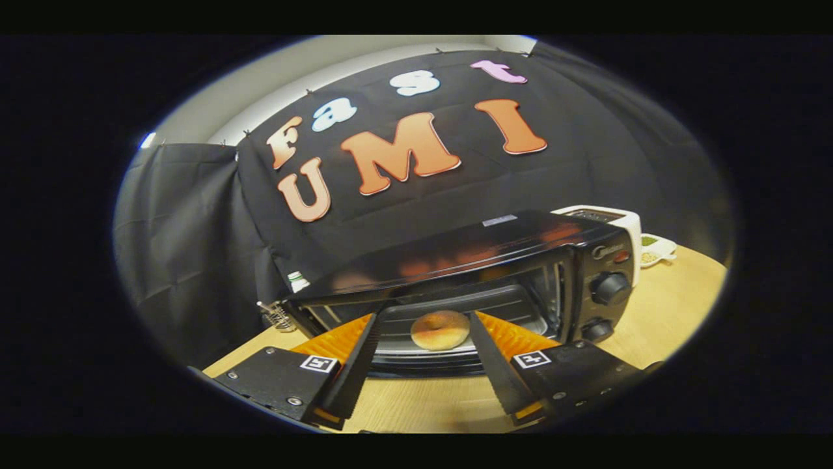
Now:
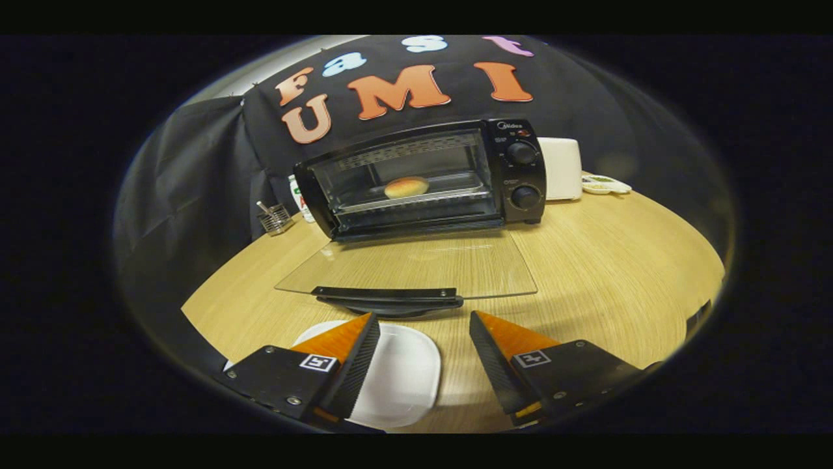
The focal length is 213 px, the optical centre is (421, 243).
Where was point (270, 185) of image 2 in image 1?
[275, 266]
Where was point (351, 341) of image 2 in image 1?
on the gripper
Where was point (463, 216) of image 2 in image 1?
hidden
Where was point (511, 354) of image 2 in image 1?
on the gripper
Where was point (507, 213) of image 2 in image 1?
hidden
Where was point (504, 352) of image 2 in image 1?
on the gripper
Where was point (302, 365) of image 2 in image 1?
on the gripper
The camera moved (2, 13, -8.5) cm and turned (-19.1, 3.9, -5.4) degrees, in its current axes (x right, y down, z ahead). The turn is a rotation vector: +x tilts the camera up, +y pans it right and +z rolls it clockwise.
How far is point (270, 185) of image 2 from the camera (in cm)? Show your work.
Match in image 1: (275, 266)
Lens distortion: too large to triangulate
Estimated depth ≈ 105.4 cm
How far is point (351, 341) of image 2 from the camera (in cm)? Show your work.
Match in image 1: it moves with the camera, so can't triangulate
Estimated depth ≈ 10.3 cm
